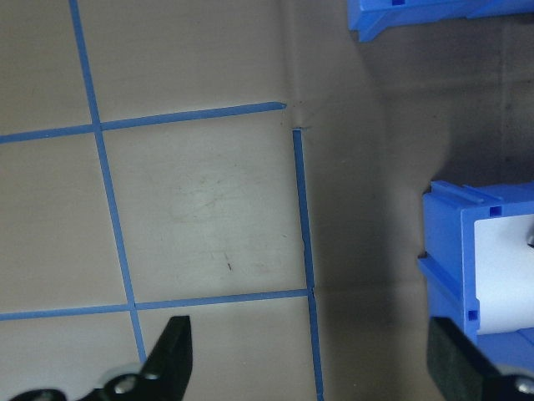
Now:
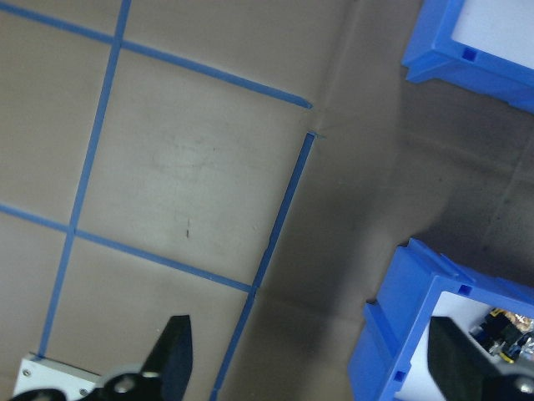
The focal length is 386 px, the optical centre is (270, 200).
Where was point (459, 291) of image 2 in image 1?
[490, 214]
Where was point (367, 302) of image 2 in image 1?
[419, 257]
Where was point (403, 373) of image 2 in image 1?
[475, 310]
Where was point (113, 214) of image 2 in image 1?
[159, 277]
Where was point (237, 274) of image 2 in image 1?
[289, 283]
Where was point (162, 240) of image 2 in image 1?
[210, 281]
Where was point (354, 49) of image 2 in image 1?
[300, 38]
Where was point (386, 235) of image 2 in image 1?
[408, 188]
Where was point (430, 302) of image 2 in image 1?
[467, 237]
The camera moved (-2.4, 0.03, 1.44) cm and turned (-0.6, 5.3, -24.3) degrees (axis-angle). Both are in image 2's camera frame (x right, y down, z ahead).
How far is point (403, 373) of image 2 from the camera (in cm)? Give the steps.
In image 1: (475, 310)
Lens distortion: small
Corrected for the turn = (475, 310) rotated by (0.6, -5.3, 24.3) degrees = (373, 366)
Shift in x = 373 - 403 = -30 px
Pixels from centre = 373 - 270 = 103 px
Depth = (focal length * move right - pixels from centre * move ahead) / shift = (386 * (-2.4) - 103 * 1.44) / (-30) = (-926.4 - 148.32) / (-30) = -1074.72 / (-30) = 35.8 cm
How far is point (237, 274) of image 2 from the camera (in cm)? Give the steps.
In image 1: (289, 283)
Lens distortion: small
Corrected for the turn = (289, 283) rotated by (0.6, -5.3, 24.3) degrees = (219, 272)
Shift in x = 219 - 237 = -18 px
Pixels from centre = 219 - 270 = -51 px
Depth = (focal length * move right - pixels from centre * move ahead) / shift = (386 * (-2.4) - (-51) * 1.44) / (-18) = (-926.4 - (-73.44)) / (-18) = -852.96 / (-18) = 47.4 cm
